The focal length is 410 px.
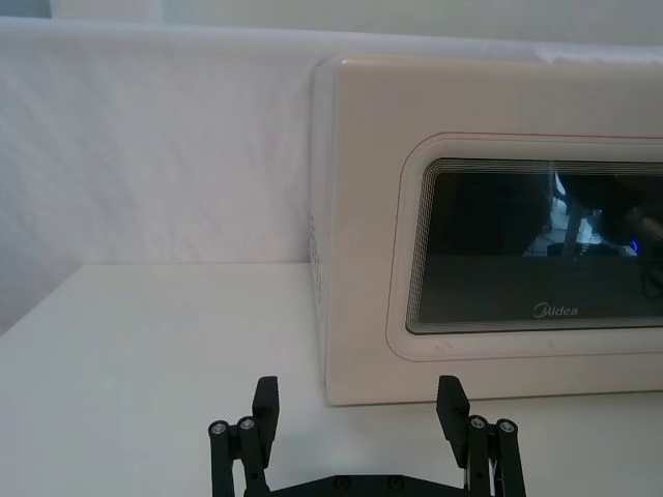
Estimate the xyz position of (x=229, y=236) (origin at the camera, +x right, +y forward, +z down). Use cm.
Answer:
(-14.6, 56.9, -1.7)

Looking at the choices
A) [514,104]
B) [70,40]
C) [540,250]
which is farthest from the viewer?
[70,40]

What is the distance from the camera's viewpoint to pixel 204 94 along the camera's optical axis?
0.491m

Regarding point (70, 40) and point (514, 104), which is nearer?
point (514, 104)

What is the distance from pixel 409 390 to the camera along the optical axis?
1.018 feet

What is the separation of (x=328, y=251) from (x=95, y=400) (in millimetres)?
229

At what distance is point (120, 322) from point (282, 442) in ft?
0.792

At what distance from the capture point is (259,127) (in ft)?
1.687

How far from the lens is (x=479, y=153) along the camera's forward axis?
240 mm

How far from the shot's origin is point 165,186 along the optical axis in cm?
53.1

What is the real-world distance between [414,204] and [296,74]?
320mm

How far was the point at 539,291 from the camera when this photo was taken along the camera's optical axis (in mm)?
293

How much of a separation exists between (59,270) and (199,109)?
300mm

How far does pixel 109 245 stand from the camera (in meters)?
0.554

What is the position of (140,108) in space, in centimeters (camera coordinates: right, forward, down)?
(-23.3, 48.9, -16.8)

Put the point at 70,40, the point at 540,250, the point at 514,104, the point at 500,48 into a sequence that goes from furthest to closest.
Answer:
1. the point at 500,48
2. the point at 70,40
3. the point at 540,250
4. the point at 514,104

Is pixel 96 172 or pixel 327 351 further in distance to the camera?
pixel 96 172

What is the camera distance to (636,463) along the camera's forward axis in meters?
0.279

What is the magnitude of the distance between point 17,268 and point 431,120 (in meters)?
0.592

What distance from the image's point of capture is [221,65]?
48.0cm

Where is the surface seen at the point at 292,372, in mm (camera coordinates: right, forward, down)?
(-38, 366, 110)

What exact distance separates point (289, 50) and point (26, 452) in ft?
1.485
